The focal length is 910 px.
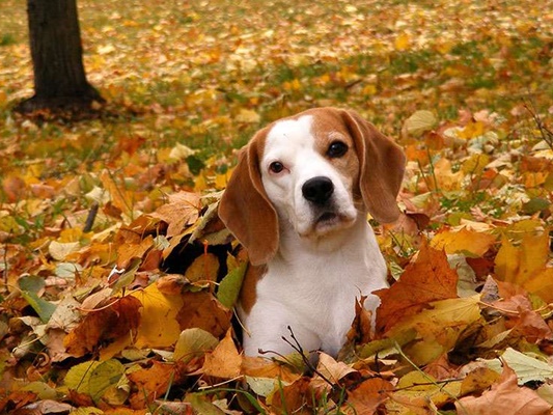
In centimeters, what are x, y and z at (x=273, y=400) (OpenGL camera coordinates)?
(-1, -53, -249)

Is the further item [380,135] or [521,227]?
[521,227]

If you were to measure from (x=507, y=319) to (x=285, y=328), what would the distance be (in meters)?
0.75

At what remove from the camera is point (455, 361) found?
291 centimetres

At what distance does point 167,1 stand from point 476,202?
15.5 m

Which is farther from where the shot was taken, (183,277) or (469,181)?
(469,181)

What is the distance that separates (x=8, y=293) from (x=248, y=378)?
1.74 meters

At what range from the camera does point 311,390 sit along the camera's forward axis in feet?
8.22

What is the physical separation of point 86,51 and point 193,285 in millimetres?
12481

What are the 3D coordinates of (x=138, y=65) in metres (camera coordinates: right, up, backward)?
(-2.03, 2.09, -13.44)

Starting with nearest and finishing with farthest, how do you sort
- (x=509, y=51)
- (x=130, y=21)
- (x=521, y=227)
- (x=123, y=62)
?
(x=521, y=227) → (x=509, y=51) → (x=123, y=62) → (x=130, y=21)

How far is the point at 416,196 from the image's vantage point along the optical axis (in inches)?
185

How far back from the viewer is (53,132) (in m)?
9.58

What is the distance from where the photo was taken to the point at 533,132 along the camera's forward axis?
6.11 meters

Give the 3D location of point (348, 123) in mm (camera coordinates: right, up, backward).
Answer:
(239, 278, -3033)

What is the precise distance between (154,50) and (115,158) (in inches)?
277

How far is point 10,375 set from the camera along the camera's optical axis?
3.19m

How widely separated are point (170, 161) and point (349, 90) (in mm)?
3636

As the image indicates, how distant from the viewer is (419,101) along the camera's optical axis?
871 centimetres

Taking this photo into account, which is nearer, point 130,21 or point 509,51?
point 509,51

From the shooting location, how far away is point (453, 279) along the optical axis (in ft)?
9.32

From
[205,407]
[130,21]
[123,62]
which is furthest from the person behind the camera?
[130,21]

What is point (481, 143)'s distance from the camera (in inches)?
233
